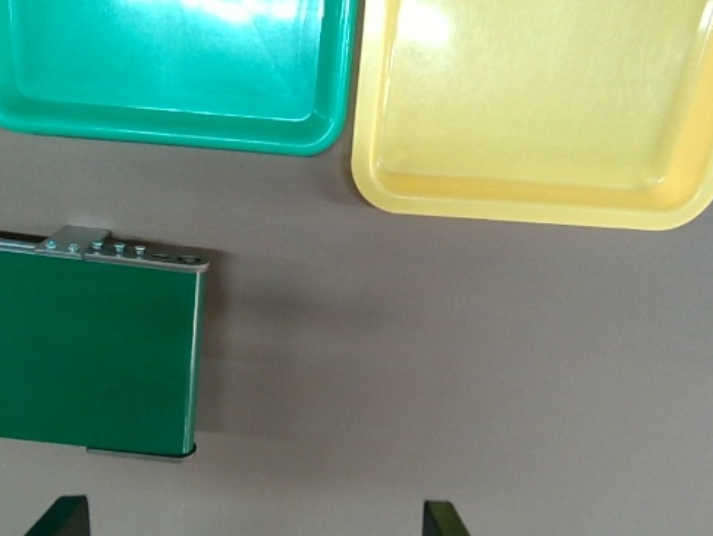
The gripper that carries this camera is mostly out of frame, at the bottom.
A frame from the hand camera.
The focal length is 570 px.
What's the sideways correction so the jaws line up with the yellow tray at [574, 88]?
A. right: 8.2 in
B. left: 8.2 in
A
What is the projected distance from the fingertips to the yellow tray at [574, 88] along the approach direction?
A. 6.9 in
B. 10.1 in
B
